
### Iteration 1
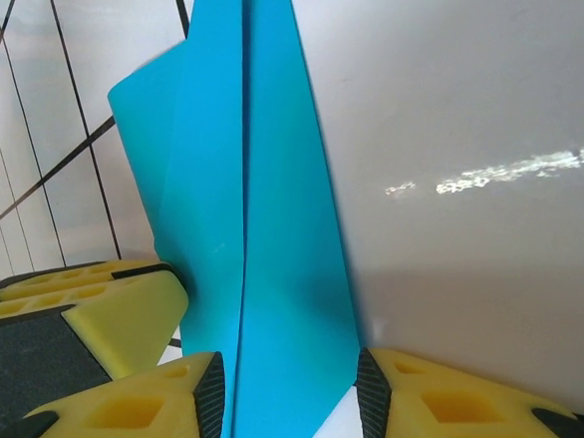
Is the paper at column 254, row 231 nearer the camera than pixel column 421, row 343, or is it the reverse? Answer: pixel column 421, row 343
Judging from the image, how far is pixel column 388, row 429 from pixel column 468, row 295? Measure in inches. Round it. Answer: 1 inch
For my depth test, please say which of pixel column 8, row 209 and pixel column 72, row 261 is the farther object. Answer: pixel column 8, row 209
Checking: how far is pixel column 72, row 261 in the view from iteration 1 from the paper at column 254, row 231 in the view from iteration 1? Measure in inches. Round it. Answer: 8 inches
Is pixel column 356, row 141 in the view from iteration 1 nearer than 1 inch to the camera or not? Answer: nope

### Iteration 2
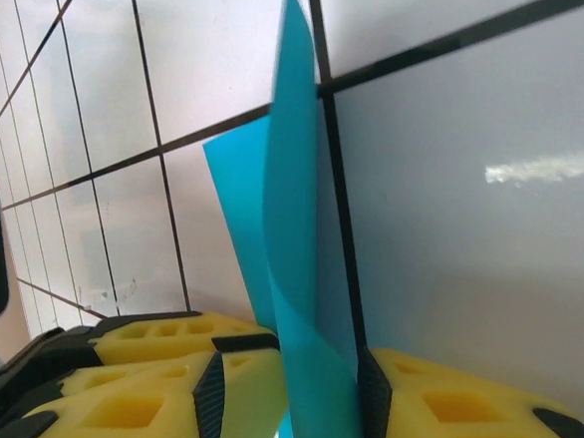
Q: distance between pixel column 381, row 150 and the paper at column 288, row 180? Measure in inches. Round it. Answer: 1 inch
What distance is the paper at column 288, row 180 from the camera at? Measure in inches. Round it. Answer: 4 inches
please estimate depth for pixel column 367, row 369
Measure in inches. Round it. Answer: 3 inches

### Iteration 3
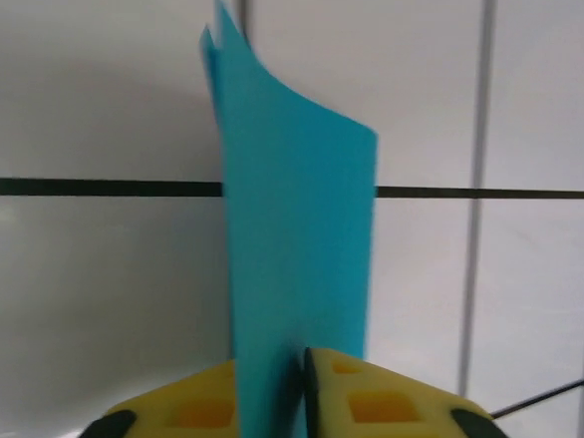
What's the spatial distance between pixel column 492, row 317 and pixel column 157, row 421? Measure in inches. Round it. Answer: 6 inches

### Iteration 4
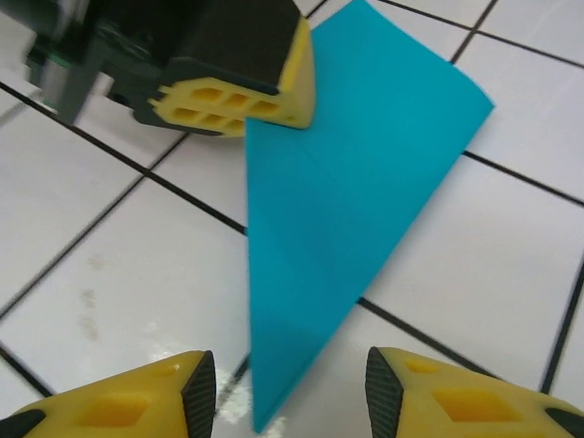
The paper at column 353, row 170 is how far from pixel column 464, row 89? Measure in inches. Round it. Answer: 3 inches
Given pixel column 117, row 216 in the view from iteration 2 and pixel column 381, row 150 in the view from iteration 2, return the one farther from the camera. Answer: pixel column 117, row 216 in the view from iteration 2
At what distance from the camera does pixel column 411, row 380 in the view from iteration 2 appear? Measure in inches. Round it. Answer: 3 inches
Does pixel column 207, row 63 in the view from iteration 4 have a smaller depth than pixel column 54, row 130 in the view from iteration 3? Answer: nope
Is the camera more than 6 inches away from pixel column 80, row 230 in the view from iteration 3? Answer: nope
